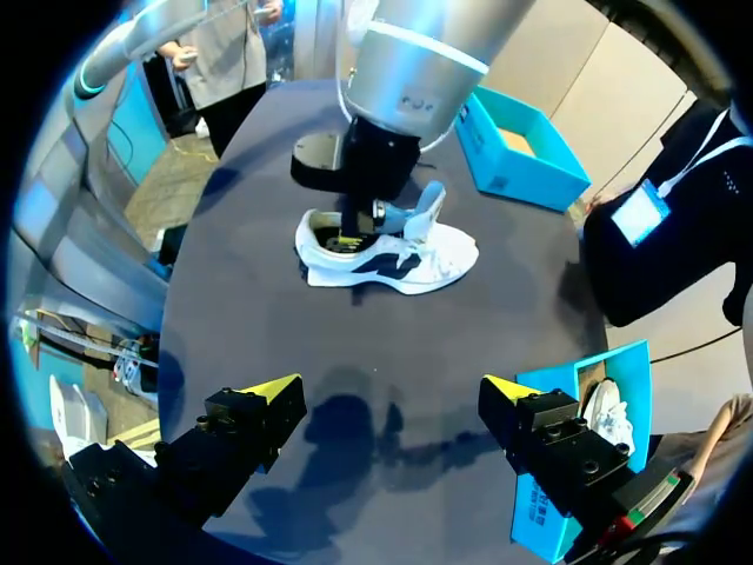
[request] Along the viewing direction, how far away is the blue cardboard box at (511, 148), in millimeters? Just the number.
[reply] 397
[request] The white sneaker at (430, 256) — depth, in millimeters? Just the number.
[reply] 361
